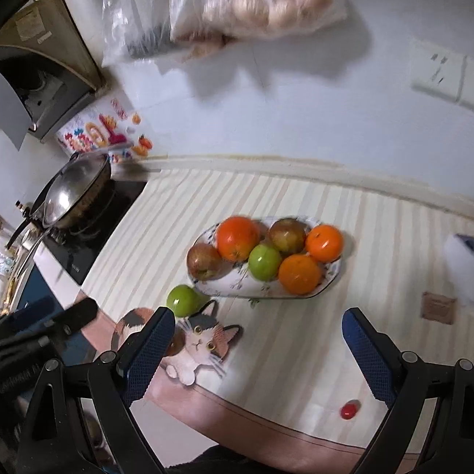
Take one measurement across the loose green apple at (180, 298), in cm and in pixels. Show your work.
True span ≈ 5.3 cm
Edge pixels: (172, 289), (193, 313)
Span in pixels = sqrt((193 - 172)^2 + (313 - 289)^2) = 32 px
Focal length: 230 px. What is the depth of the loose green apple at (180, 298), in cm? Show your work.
Depth = focal length * true span / span in pixels = 230 * 5.3 / 32 = 38.1 cm
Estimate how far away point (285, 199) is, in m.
0.48
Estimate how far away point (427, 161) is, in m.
0.32
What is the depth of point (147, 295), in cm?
42.8
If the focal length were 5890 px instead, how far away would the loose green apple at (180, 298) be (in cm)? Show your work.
Depth = focal length * true span / span in pixels = 5890 * 5.3 / 32 = 975.5 cm
